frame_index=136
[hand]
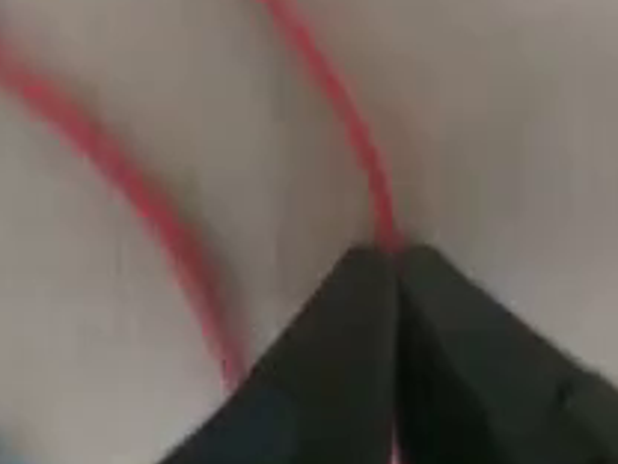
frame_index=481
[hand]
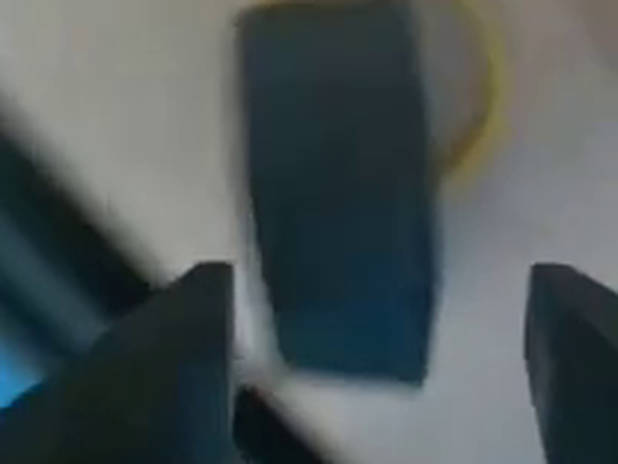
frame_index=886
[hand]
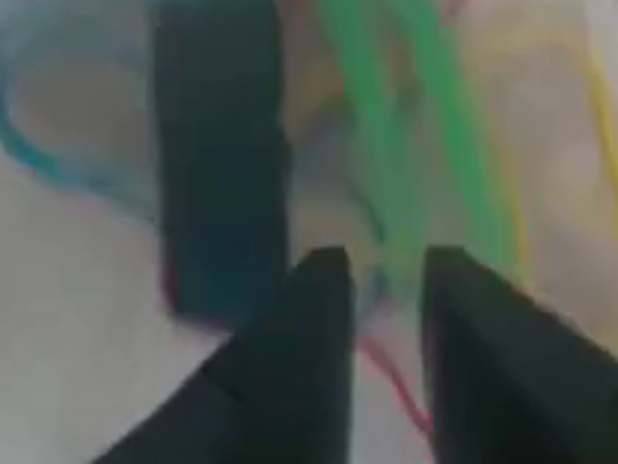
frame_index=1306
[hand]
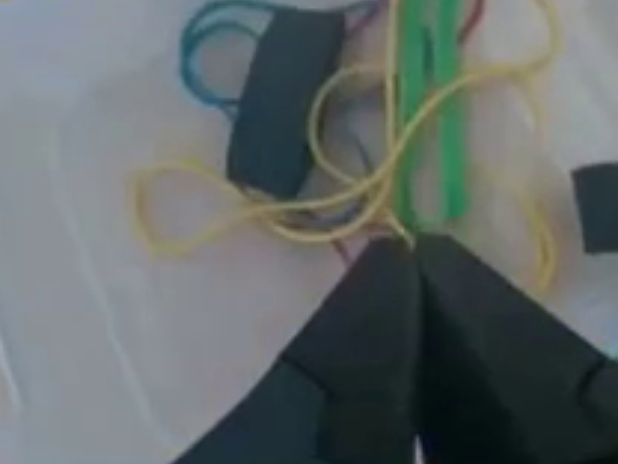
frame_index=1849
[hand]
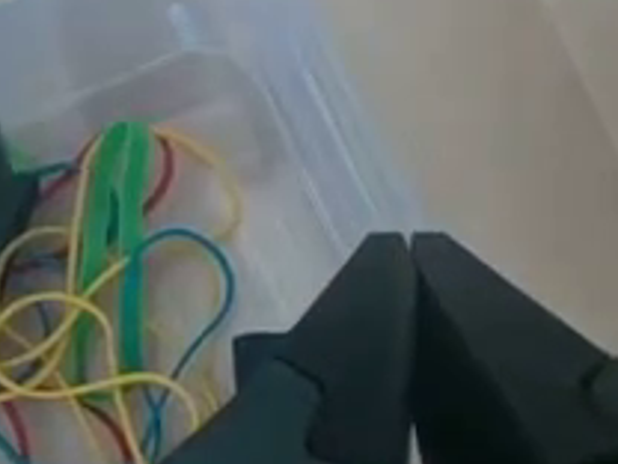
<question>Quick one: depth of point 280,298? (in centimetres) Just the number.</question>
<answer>27.1</answer>
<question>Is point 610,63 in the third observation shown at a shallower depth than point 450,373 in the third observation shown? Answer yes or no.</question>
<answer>no</answer>
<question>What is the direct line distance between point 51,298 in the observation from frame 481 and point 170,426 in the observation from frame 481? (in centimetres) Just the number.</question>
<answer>7.5</answer>
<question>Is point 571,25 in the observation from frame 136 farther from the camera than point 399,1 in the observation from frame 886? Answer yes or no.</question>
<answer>no</answer>
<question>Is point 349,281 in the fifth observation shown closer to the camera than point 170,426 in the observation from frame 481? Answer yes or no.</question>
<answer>no</answer>
